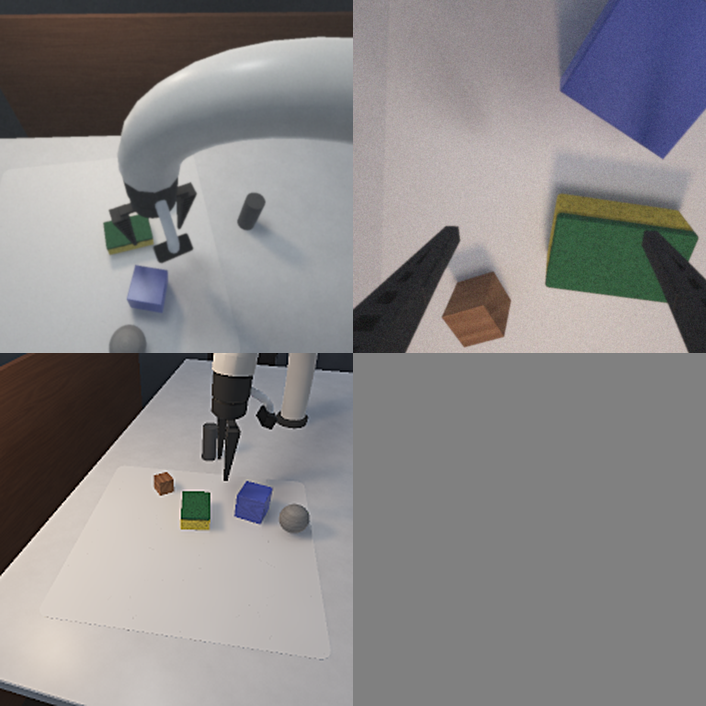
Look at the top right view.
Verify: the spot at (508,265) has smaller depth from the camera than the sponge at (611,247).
nope
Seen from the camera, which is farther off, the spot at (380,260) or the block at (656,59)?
spot at (380,260)
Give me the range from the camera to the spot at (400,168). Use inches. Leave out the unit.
8.0
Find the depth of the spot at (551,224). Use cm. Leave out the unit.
21.0
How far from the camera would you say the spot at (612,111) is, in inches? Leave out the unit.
4.7
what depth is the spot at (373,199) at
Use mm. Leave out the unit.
217
